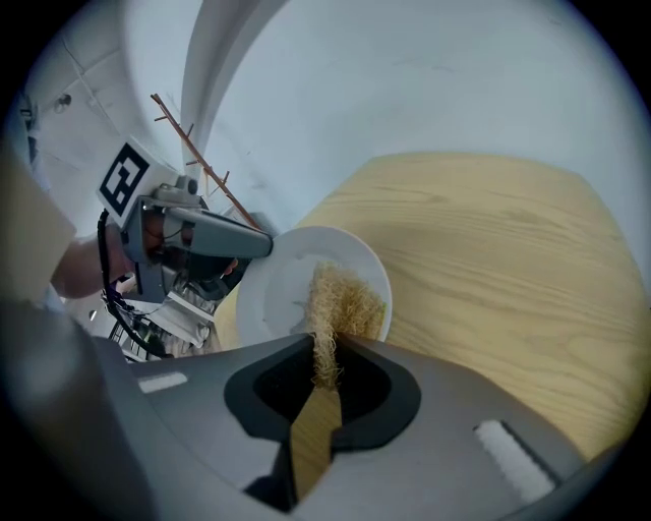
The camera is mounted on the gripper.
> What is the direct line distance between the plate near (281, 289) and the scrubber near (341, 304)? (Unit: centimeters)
7.8 cm
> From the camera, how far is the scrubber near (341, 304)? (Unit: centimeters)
11.0 cm
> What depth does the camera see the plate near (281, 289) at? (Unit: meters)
0.160 m
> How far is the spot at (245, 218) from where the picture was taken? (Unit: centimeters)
97.2 cm
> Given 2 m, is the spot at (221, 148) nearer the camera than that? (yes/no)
Yes
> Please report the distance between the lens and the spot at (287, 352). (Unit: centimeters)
7.3 cm
